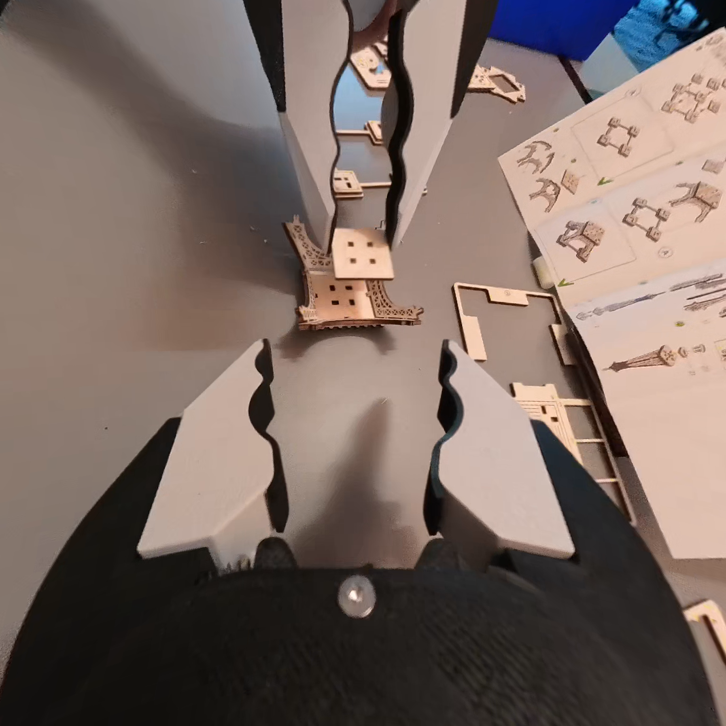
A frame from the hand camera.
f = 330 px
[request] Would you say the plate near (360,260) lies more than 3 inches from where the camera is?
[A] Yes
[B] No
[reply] [A]
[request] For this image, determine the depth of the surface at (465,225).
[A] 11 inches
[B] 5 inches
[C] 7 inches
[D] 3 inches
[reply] [A]
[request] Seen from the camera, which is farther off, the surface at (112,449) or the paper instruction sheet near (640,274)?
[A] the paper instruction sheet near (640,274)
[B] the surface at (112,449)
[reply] [A]
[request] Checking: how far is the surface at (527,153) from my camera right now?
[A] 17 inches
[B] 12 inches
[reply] [B]
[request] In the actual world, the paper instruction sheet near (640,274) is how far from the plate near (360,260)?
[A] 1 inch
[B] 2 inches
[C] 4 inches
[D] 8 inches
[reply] [D]
